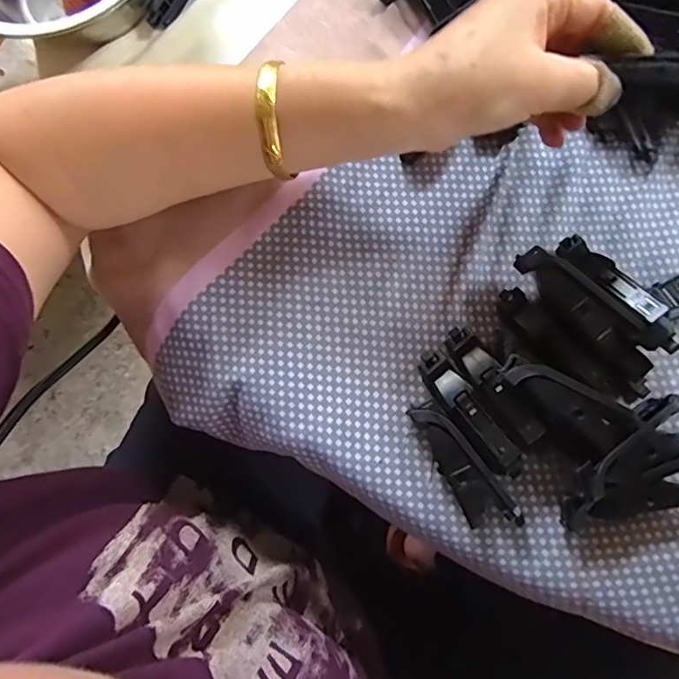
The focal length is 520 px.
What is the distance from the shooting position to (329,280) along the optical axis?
28.6 cm

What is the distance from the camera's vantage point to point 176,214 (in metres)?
0.291

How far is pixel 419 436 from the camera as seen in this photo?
277 mm

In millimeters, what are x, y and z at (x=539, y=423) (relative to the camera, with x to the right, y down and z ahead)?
(96, 39, 250)

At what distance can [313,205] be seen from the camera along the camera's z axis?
28.8 cm

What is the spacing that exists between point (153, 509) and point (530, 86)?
0.288 metres

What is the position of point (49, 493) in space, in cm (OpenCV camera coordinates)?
(-13.6, 7.1, 26.7)

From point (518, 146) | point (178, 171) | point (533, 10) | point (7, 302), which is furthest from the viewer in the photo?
point (518, 146)

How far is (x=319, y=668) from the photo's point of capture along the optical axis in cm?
29.8

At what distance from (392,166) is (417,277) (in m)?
0.068

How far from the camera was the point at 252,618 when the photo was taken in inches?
12.04

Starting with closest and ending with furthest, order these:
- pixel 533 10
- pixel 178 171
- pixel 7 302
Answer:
pixel 533 10, pixel 7 302, pixel 178 171

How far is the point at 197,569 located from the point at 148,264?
16.6cm

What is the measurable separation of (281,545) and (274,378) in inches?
6.42

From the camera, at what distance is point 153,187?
0.865 feet

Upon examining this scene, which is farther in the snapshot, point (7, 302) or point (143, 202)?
point (143, 202)

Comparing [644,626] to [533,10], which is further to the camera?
[644,626]

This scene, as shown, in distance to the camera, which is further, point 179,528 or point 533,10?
point 179,528

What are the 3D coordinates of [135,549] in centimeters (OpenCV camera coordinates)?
(-9.7, 9.9, 27.2)

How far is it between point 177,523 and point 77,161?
197mm

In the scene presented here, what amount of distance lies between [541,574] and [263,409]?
0.533ft

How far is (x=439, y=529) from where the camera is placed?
274 mm

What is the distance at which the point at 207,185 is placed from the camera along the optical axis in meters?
0.270
